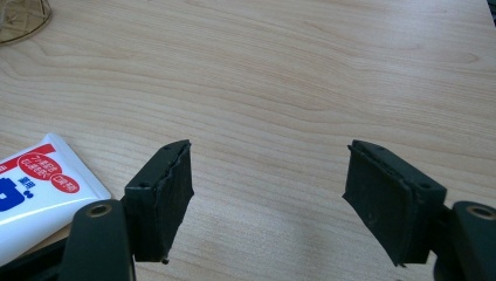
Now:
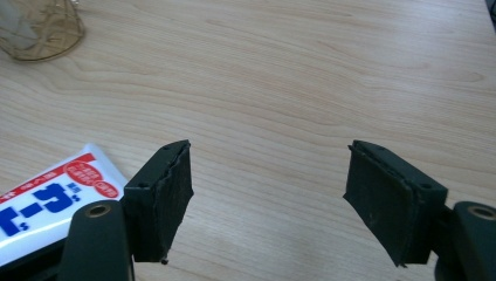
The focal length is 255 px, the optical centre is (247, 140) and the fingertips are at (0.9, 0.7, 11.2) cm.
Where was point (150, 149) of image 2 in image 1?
[119, 139]
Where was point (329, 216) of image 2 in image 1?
[313, 207]
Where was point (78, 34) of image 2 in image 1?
[44, 16]
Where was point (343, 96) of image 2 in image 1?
[330, 79]
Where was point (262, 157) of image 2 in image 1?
[242, 145]
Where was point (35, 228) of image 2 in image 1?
out of view
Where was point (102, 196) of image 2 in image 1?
[60, 191]
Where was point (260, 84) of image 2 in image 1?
[241, 68]
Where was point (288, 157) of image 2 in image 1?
[270, 145]
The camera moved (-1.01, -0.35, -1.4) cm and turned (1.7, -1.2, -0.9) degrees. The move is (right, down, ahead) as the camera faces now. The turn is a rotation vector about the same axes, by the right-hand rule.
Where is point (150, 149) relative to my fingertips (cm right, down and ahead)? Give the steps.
In image 1: (119, 139)
Lens distortion: small
Corrected for the turn = (119, 139) rotated by (-1.7, 1.2, 0.9) degrees = (126, 145)
Disparity in x = 126 − 150 = -24 px
Pixels from centre = 126 − 247 = -121 px
Depth = (focal length × move right − pixels from centre × move ahead) / disparity = (255 × (-1.01) − (-121) × (-1.4)) / (-24) = (-257.55 − 169.4) / (-24) = -426.95 / (-24) = 17.8 cm
Right of the camera = (x − centre x) × depth / focal length = (150 − 247) × 17.8 / 255 = -6.8 cm
Down from the camera = (y − centre y) × depth / focal length = (149 − 140) × 17.8 / 255 = 0.6 cm
Offset = (right, down, depth) − fingertips = (-6.8, 0.6, 17.8) − (0.9, 0.7, 11.2) = (-7.7, -0.1, 6.6) cm
Would the fingertips close on that exact spot? no
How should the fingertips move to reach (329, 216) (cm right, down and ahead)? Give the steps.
In image 1: (313, 207)
Lens distortion: small
Corrected for the turn = (313, 207) rotated by (-1.7, 1.2, 0.9) degrees = (318, 217)
Disparity in x = 318 − 329 = -11 px
Pixels from centre = 318 − 247 = 71 px
Depth = (focal length × move right − pixels from centre × move ahead) / disparity = (255 × (-1.01) − 71 × (-1.4)) / (-11) = (-257.55 − (-99.4)) / (-11) = -158.15 / (-11) = 14.4 cm
Right of the camera = (x − centre x) × depth / focal length = (329 − 247) × 14.4 / 255 = 4.6 cm
Down from the camera = (y − centre y) × depth / focal length = (216 − 140) × 14.4 / 255 = 4.3 cm
Offset = (right, down, depth) − fingertips = (4.6, 4.3, 14.4) − (0.9, 0.7, 11.2) = (3.7, 3.6, 3.2) cm
Would the fingertips close on that exact spot? no
